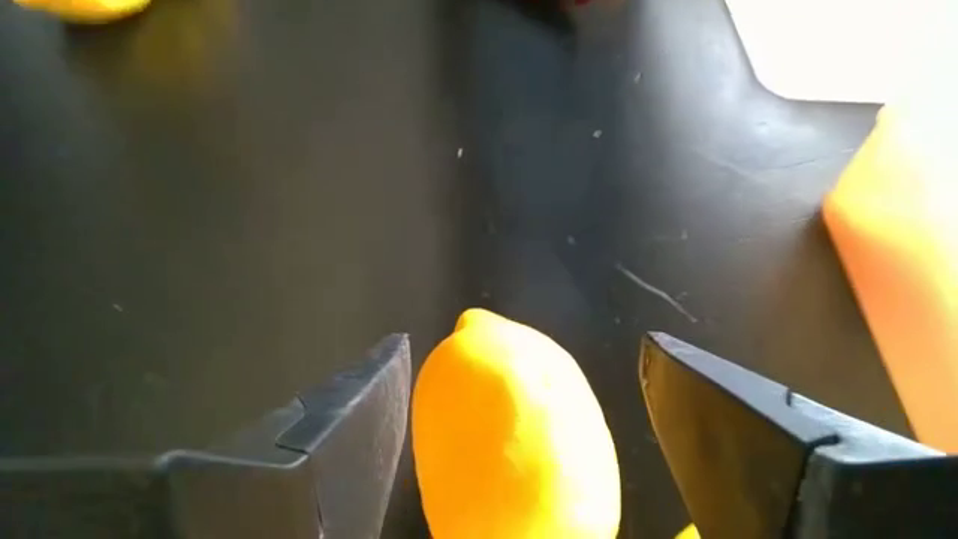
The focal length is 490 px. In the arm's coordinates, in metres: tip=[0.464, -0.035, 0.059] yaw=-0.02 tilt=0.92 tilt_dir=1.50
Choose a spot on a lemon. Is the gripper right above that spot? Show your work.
Lemon: pixel (517, 436)
Spot straight below the gripper: (528, 370)
Offset right in the image: about -0.004 m
Offset up in the image: about -0.015 m
Image right, in the arm's axes = (cos(yaw), sin(yaw)) = (cos(-0.02), sin(-0.02)) = (1.000, -0.020)
Image up, in the arm's axes = (-sin(yaw), cos(yaw)) = (0.020, 1.000)
Move = offset right * image right + offset up * image up = -0.004 * (1.000, -0.020) + (-0.015) * (0.020, 1.000) = (-0.004, -0.015) m
Target = tip + move = (0.464, -0.035) + (-0.004, -0.015) = (0.460, -0.050) m
Distance to move = sqrt((-0.004)^2 + (-0.015)^2) = 0.016 m
Lined up (within 0.02 m)? 0.016 < 0.02, so yes
